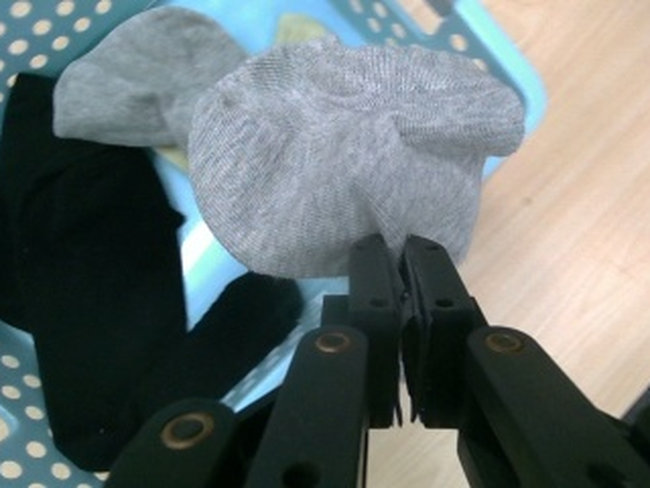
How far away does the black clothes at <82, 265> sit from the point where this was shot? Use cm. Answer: 25.2 centimetres
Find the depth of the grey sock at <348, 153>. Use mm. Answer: 109 millimetres
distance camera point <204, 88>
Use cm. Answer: 24.7 centimetres
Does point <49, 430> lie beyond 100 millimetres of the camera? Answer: Yes
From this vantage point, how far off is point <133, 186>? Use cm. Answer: 25.1 centimetres
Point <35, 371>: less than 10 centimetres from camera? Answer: No
